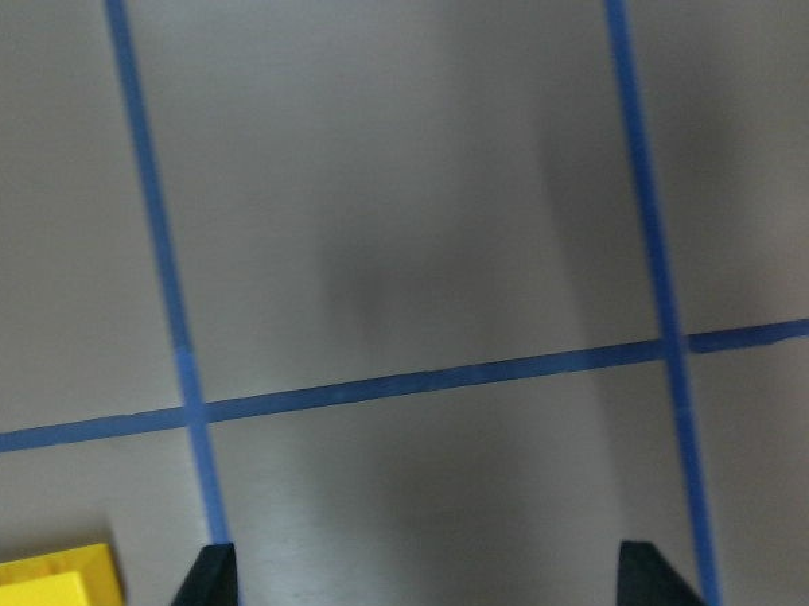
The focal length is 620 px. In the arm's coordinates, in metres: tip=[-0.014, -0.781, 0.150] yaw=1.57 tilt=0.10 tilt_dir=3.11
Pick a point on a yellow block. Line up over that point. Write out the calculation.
Yellow block: at (59, 598)
Where the gripper would land: (408, 437)
Gap right in the picture ≈ -0.163 m
Gap up in the picture ≈ -0.067 m
Picture right, in the arm's axes = (cos(yaw), sin(yaw)) = (cos(1.57), sin(1.57)) = (0.001, 1.000)
Picture up, in the arm's axes = (-sin(yaw), cos(yaw)) = (-1.000, 0.001)
Move = gap right * picture right + gap up * picture up = -0.163 * (0.001, 1.000) + (-0.067) * (-1.000, 0.001) = (0.067, -0.163) m
New position = tip + move = (-0.014, -0.781) + (0.067, -0.163) = (0.053, -0.944) m
Distance to move = sqrt(0.067^2 + (-0.163)^2) = 0.176 m
Lined up before the move (within 0.02 m)? 0.176 >= 0.02, so no
